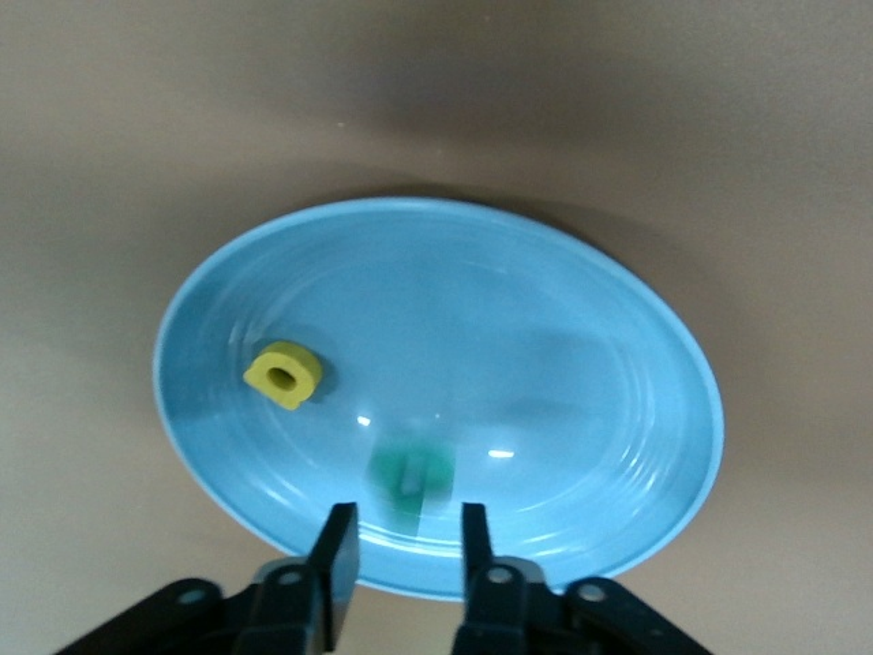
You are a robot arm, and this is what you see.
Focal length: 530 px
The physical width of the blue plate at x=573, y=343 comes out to 19 cm.
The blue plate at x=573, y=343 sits 18 cm from the camera.
